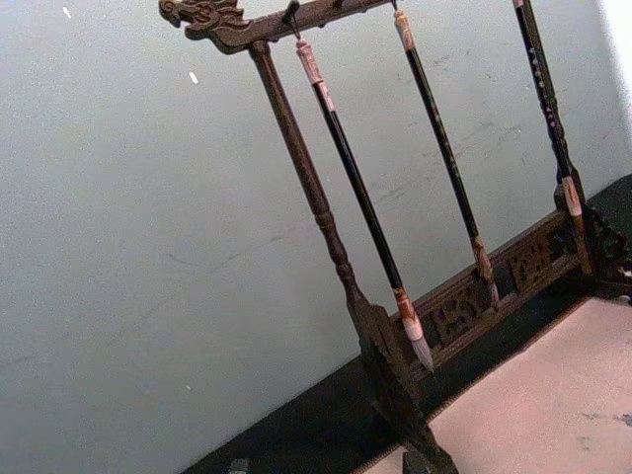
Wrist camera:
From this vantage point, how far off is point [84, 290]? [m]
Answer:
0.353
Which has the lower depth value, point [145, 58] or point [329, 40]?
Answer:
point [145, 58]
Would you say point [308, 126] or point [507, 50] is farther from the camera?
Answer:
point [507, 50]
